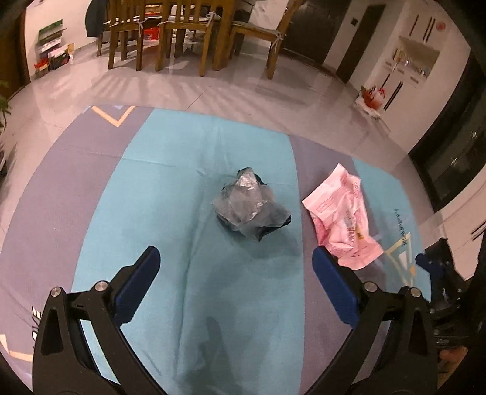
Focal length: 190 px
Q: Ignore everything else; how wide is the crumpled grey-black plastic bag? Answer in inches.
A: 2.6 inches.
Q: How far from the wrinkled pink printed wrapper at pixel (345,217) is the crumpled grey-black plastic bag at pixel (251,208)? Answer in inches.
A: 4.7 inches.
